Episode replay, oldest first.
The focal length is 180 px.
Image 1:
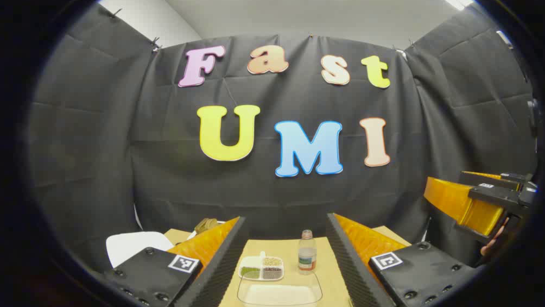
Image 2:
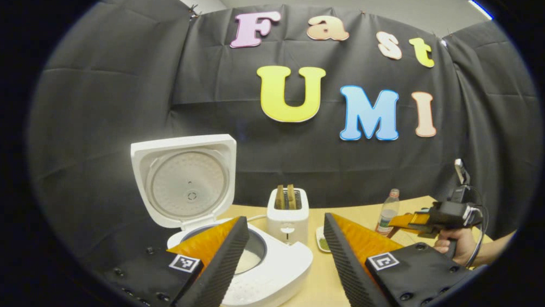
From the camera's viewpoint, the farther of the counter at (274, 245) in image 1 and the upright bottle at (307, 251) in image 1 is the counter.
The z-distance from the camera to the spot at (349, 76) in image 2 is 30.9 in.
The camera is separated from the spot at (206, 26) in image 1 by 71.9 in.
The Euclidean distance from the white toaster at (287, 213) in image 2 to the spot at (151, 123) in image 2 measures 31.8 in.
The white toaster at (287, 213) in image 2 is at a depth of 20.4 in.
